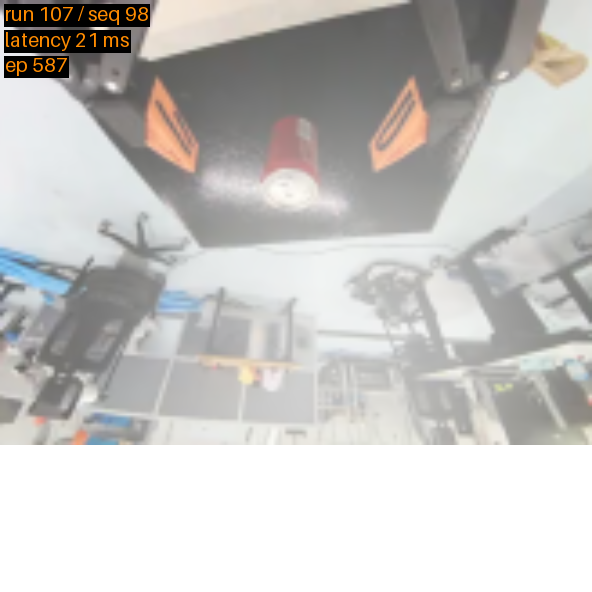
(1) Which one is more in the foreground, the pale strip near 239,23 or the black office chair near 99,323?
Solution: pale strip
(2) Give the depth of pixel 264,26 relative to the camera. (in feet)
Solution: 0.6
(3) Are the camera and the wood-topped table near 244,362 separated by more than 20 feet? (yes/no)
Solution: No.
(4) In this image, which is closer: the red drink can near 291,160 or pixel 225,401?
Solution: red drink can near 291,160
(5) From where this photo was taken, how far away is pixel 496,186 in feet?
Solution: 4.5
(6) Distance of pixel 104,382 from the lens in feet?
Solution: 6.1
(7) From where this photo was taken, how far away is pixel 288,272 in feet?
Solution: 7.4
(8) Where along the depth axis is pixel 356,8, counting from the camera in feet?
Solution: 0.6
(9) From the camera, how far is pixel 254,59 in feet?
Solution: 0.7
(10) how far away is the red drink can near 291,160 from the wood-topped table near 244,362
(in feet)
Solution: 8.2
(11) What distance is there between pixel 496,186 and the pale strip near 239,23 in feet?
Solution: 5.6
